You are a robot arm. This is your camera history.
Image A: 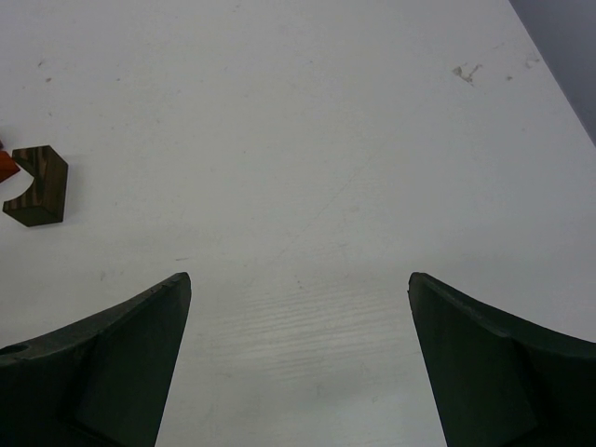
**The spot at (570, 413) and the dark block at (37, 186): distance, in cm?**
roughly 34.5 cm

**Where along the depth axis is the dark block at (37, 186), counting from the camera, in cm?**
roughly 28.4 cm

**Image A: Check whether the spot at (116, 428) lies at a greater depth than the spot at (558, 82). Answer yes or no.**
no

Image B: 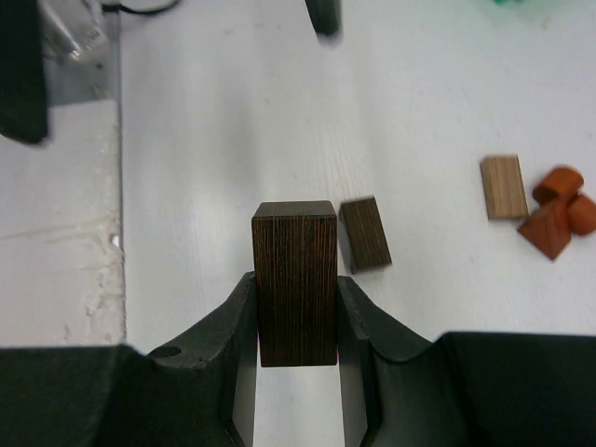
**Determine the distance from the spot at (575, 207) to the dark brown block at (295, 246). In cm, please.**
roughly 29.7 cm

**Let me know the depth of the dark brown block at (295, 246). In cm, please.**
roughly 12.9 cm

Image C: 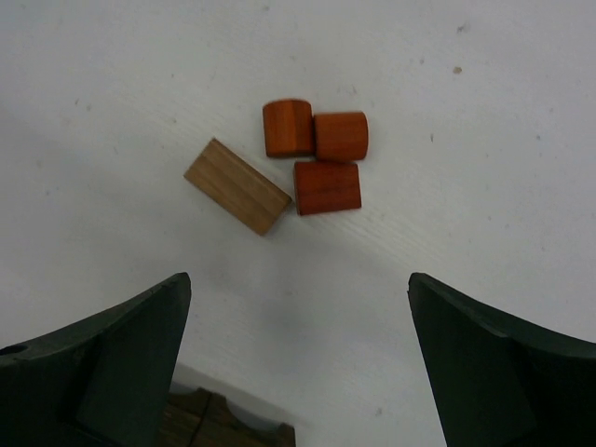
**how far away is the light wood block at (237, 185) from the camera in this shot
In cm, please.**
roughly 21.4 cm

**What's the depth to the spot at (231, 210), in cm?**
roughly 21.5 cm

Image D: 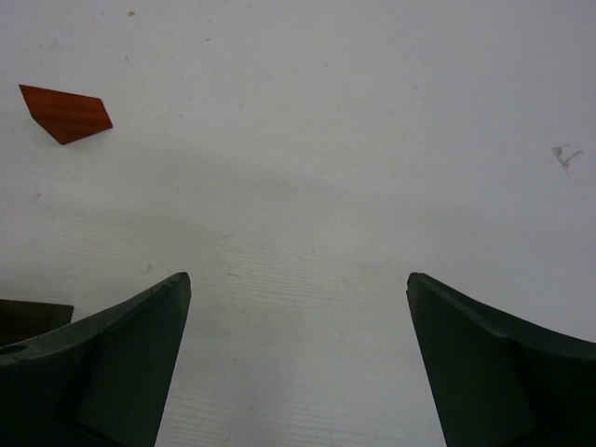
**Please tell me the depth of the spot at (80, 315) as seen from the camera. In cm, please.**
roughly 25.6 cm

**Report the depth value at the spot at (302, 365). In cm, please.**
roughly 27.4 cm

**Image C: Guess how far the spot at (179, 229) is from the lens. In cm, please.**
roughly 22.4 cm

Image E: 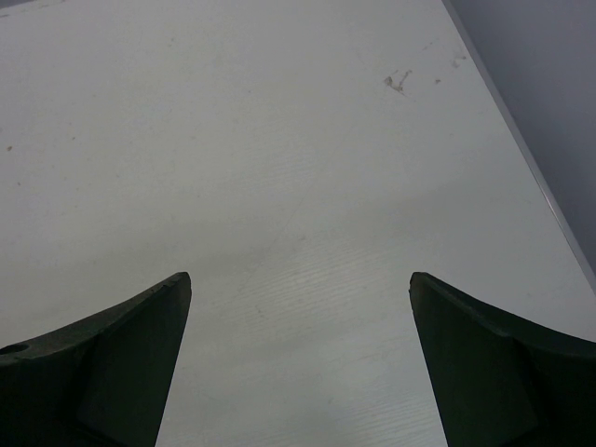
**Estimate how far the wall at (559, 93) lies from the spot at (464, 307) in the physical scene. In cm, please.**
roughly 40.6 cm

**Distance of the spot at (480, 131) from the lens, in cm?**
roughly 38.8 cm

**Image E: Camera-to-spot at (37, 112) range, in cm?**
roughly 40.7 cm

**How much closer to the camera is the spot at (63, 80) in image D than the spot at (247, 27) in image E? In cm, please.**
14.0 cm

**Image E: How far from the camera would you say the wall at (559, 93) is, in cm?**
roughly 39.1 cm

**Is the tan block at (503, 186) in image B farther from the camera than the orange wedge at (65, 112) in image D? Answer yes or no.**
yes

